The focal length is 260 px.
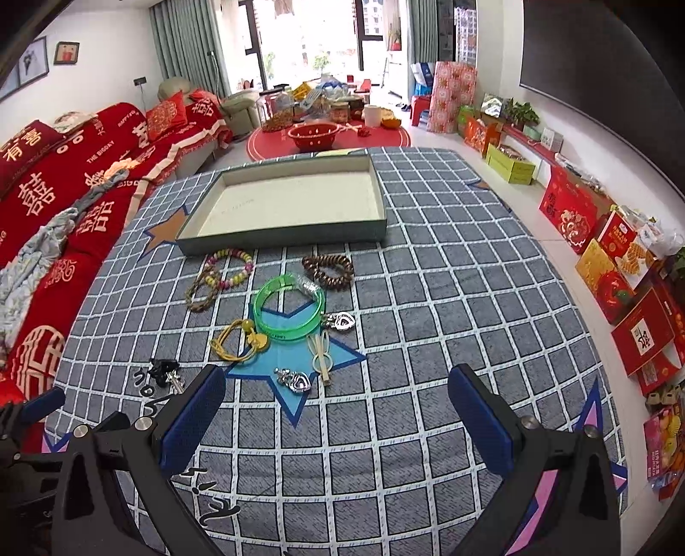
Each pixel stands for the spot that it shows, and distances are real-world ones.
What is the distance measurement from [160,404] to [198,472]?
0.083m

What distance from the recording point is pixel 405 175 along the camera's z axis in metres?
0.435

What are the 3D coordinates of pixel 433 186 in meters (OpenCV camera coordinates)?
(0.171, -0.184, 0.408)

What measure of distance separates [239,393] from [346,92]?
1.452m

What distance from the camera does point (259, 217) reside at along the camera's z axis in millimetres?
374

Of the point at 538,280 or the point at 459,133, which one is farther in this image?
the point at 459,133

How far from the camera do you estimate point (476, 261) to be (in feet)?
0.960

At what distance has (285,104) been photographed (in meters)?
1.152

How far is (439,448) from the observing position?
172mm

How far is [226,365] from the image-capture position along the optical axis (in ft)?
0.768

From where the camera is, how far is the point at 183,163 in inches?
51.87

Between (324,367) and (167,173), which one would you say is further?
(167,173)

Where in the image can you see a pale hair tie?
(321, 355)

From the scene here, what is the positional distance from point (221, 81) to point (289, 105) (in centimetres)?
222.0

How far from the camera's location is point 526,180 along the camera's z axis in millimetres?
1419

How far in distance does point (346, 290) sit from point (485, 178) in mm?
1779

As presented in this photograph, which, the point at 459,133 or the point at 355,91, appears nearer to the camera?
the point at 355,91

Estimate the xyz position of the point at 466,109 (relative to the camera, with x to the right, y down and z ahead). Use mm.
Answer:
(1207, -1694, 1774)
